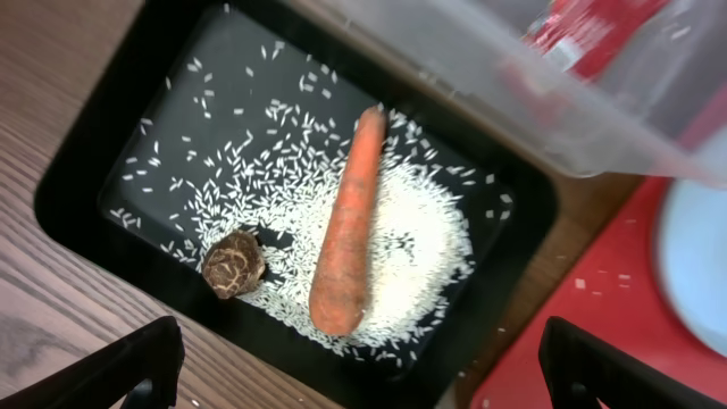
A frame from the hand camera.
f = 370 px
Projected onto the approach axis, the distance from the fingertips to the black tray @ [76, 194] comes to 13.6 cm.
The carrot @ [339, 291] lies roughly 12.9 cm from the fingertips.
Relative to the jaws, the side-to-side position of the black tray is 17.8 cm to the left.
